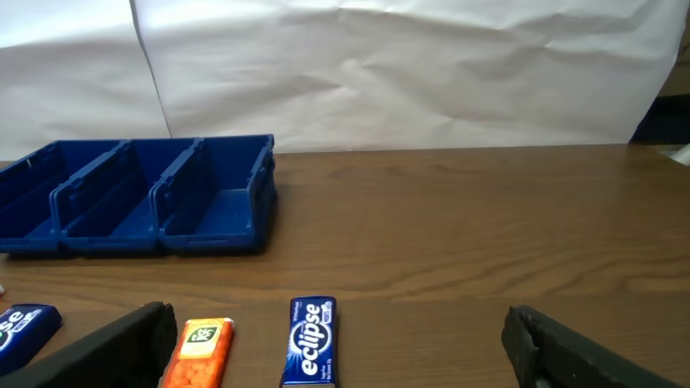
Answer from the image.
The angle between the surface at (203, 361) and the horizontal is 3°.
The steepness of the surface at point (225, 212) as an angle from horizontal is 1°.
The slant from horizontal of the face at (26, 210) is 89°.
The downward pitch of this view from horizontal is 30°.
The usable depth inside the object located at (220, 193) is 7.9cm.
